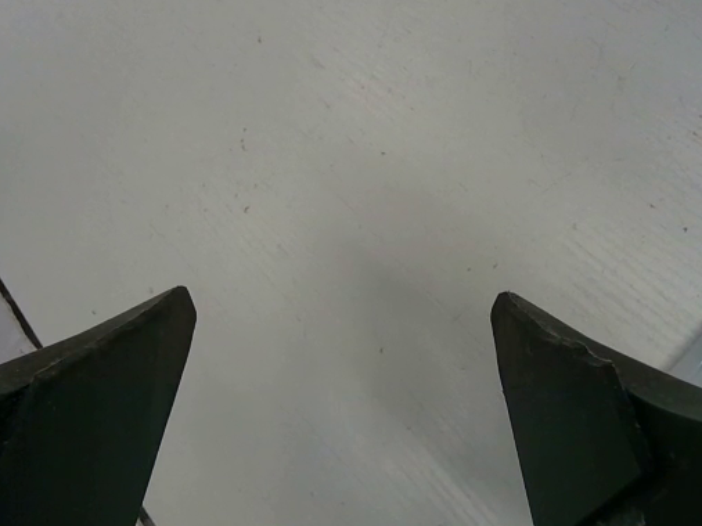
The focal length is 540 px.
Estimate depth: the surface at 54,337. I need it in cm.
29.5
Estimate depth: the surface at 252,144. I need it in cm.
26.7
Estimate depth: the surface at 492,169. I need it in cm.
22.2
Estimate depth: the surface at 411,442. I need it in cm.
21.8
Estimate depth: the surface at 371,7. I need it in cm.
25.5
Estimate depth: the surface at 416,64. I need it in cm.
24.2
